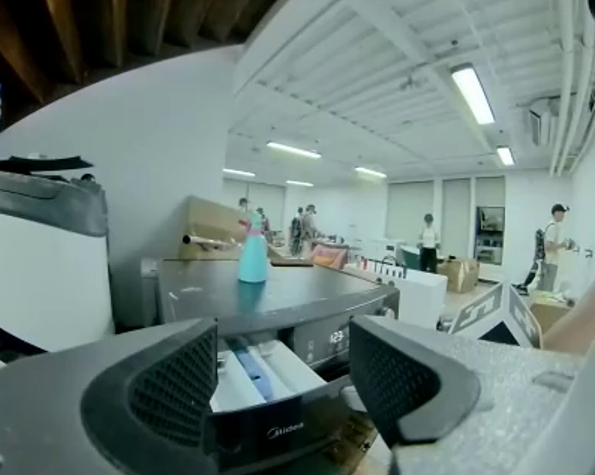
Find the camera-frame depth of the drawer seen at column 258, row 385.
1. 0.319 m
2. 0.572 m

1

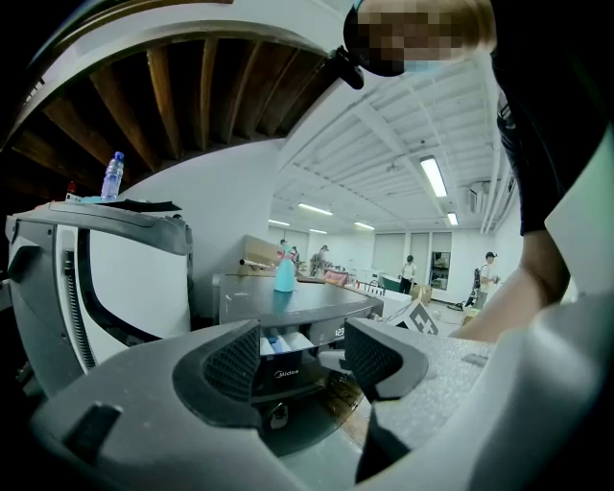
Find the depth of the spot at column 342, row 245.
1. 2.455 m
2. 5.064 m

2

